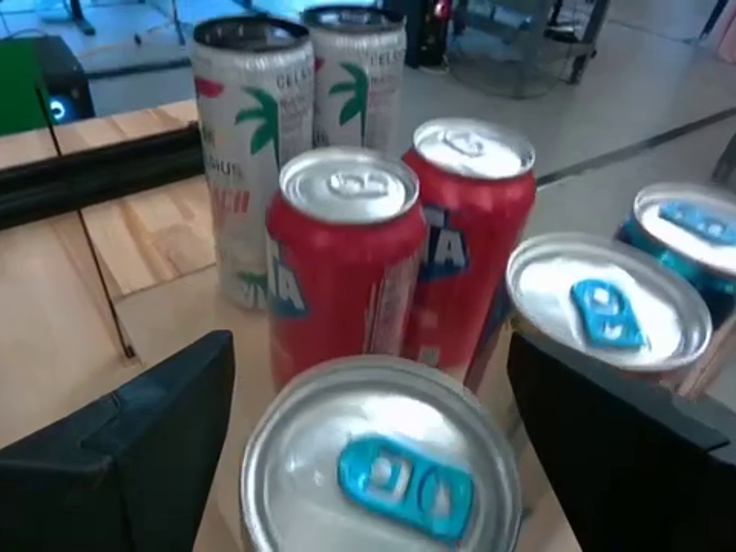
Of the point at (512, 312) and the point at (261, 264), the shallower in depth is the point at (512, 312).
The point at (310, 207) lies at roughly 18 cm from the camera.
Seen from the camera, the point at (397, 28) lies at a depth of 25 cm.
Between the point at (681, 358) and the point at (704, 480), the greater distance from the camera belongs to the point at (681, 358).
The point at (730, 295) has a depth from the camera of 15 cm.
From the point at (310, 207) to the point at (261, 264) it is 11 cm.
